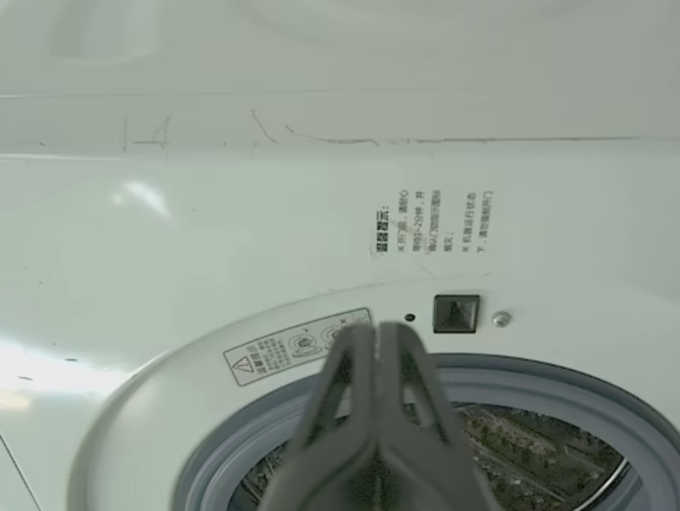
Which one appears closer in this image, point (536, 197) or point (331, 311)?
point (536, 197)

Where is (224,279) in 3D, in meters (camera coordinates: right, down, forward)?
(-0.050, 0.010, 0.304)

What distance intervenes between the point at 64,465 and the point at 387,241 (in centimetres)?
23.8

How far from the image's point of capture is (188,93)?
1.025 ft

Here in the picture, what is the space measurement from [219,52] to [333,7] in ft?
0.308

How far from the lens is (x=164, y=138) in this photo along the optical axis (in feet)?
0.903

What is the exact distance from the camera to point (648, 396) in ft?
1.202

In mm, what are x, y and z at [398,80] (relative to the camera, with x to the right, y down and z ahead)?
(27, -79, 316)

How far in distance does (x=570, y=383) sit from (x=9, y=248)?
282 millimetres

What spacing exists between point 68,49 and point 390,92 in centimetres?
17.5

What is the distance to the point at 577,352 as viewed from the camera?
34.9 cm

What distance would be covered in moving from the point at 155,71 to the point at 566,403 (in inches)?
10.61

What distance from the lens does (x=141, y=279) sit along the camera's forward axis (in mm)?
307

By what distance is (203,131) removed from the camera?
28.0 cm

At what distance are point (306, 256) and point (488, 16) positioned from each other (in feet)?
0.643

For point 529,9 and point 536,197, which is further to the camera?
point 529,9

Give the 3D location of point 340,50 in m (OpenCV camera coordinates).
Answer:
(0.000, -0.102, 0.352)

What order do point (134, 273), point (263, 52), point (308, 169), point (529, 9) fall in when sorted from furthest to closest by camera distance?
point (529, 9) > point (263, 52) > point (134, 273) > point (308, 169)

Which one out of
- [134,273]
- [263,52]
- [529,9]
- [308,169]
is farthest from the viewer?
[529,9]

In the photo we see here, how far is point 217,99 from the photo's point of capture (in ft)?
1.004

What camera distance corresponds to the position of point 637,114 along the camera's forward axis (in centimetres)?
28.0

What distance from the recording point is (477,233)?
28.4cm
